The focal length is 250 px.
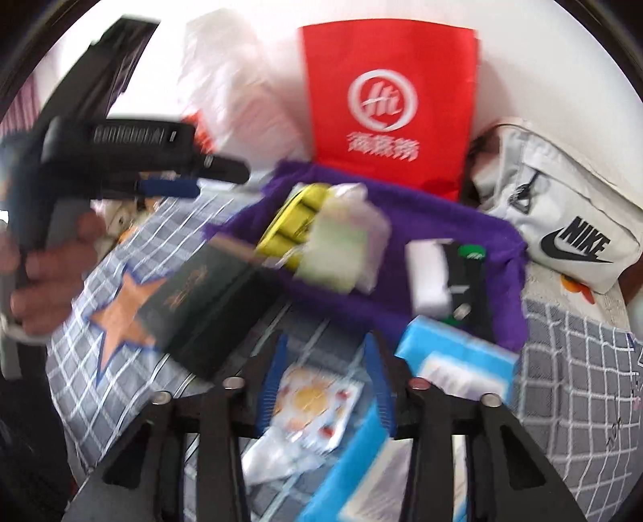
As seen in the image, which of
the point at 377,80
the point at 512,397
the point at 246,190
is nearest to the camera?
the point at 512,397

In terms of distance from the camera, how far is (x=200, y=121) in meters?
0.28

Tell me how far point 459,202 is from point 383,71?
208 mm

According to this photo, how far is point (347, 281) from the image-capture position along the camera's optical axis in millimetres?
225

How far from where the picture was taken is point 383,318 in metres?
0.19

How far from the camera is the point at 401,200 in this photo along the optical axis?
323mm

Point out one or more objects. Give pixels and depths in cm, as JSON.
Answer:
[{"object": "patterned sachet", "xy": [312, 406], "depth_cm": 17.4}]

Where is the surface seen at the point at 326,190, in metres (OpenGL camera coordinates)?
(0.000, 0.100, -0.285)

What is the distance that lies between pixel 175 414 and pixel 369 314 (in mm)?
159

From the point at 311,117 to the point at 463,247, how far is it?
0.28 metres

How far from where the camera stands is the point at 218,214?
14.48 inches

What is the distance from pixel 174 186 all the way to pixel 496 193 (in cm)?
37.6

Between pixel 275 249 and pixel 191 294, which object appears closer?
pixel 191 294

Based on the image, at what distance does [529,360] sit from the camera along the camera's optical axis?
0.577 ft

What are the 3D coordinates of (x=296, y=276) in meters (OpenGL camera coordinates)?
(-0.028, -0.003, -0.227)

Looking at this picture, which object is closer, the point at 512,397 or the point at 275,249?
the point at 512,397

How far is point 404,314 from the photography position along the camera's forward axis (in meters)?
0.22

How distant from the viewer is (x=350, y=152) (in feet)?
1.08
